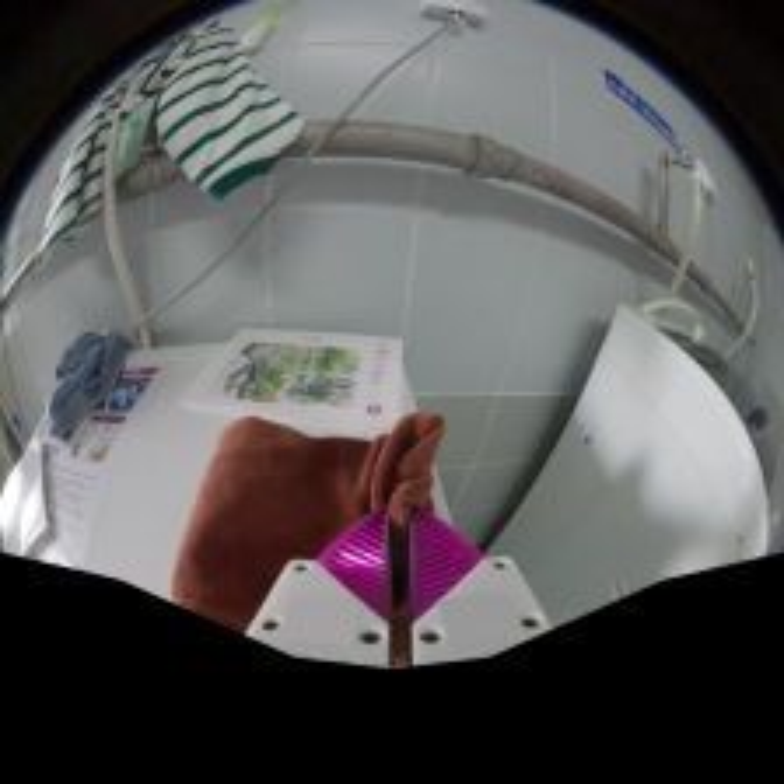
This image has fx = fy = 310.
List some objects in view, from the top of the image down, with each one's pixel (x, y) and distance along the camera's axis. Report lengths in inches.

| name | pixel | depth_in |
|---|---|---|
| gray pipe | [477, 155] | 9.6 |
| white illustrated book | [330, 383] | 12.6 |

